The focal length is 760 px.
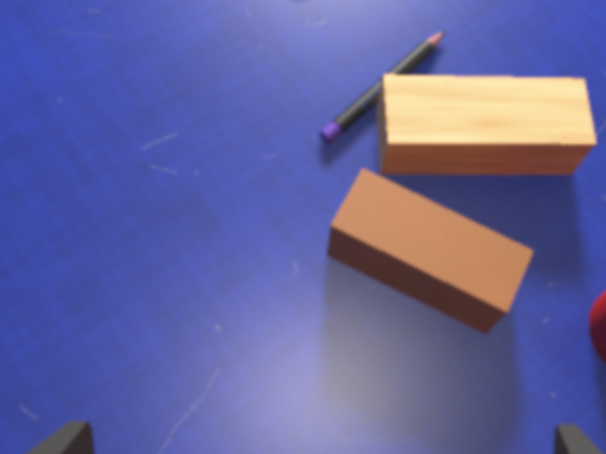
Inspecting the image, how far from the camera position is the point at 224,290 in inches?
12.88

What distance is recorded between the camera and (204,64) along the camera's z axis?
1.214ft

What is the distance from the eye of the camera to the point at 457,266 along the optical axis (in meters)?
0.30

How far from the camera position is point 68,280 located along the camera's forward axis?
328mm

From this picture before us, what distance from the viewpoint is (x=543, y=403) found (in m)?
0.31

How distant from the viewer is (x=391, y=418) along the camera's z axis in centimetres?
30.8

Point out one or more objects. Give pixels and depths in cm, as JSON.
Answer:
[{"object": "block", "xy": [428, 251], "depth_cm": 29.8}, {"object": "pen", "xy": [374, 89], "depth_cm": 35.8}]
